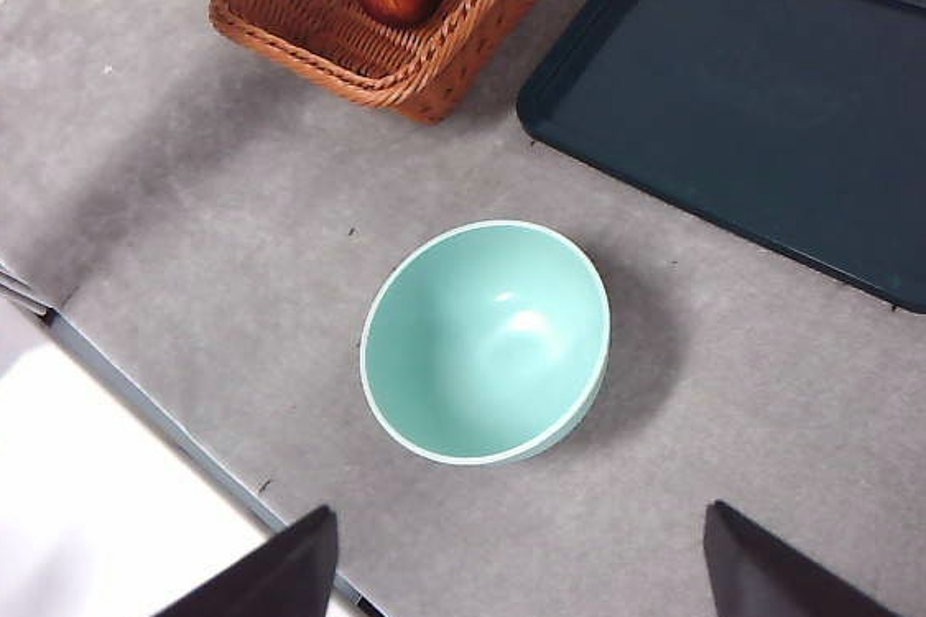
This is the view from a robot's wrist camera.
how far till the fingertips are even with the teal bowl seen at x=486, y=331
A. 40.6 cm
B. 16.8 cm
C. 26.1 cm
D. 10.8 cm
C
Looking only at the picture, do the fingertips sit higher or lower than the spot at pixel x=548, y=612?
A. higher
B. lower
A
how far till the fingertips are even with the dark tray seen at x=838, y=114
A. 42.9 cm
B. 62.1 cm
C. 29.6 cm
C
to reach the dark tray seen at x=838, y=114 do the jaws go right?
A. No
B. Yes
B
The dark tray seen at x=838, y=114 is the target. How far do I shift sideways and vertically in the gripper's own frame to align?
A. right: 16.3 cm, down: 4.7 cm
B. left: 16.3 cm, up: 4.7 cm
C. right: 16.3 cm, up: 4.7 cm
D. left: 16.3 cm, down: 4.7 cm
C
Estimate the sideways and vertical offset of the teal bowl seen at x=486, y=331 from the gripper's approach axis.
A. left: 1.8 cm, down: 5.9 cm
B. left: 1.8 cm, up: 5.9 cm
A
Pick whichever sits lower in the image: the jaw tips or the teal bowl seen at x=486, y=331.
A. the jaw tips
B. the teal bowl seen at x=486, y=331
A
